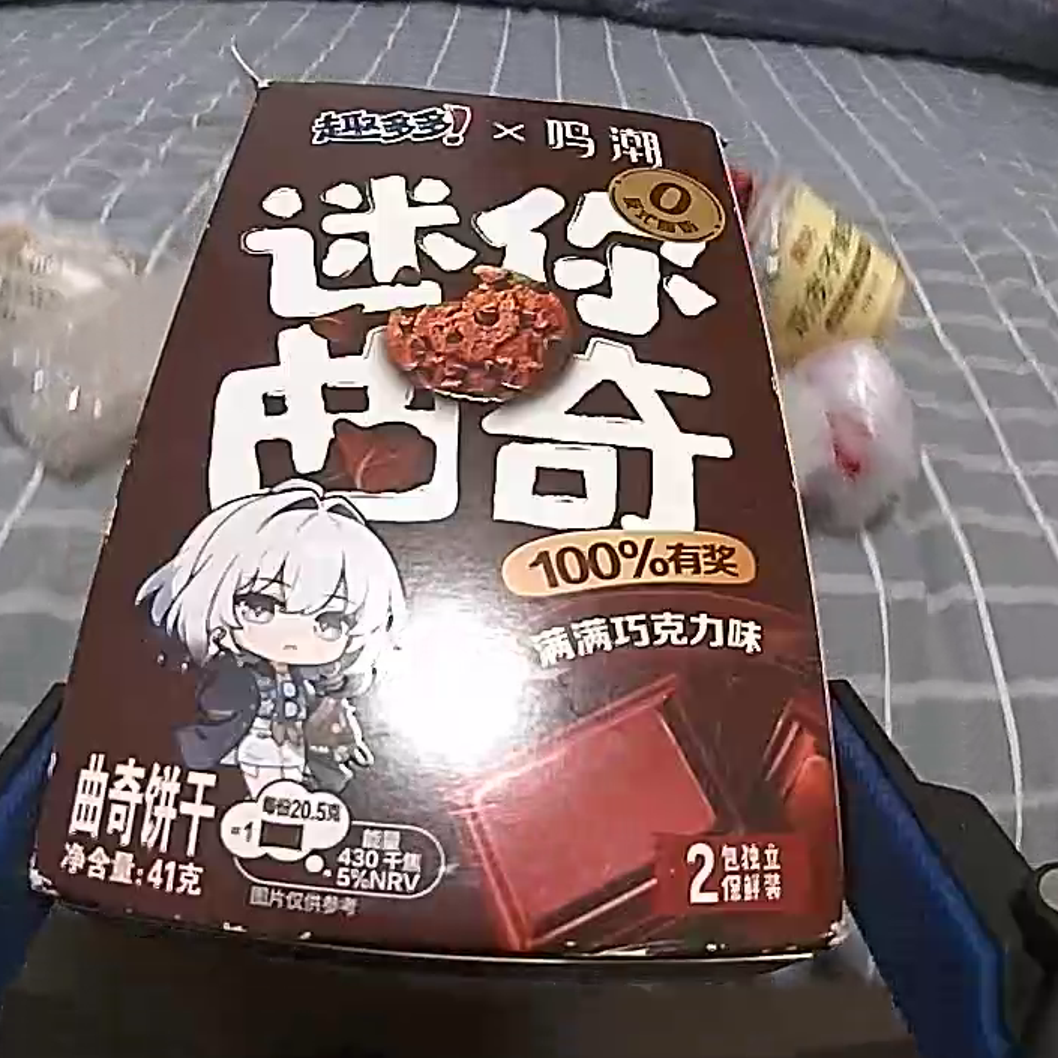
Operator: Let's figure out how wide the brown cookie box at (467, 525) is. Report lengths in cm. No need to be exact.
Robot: 9
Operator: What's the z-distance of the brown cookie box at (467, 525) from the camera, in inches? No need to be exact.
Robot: 5
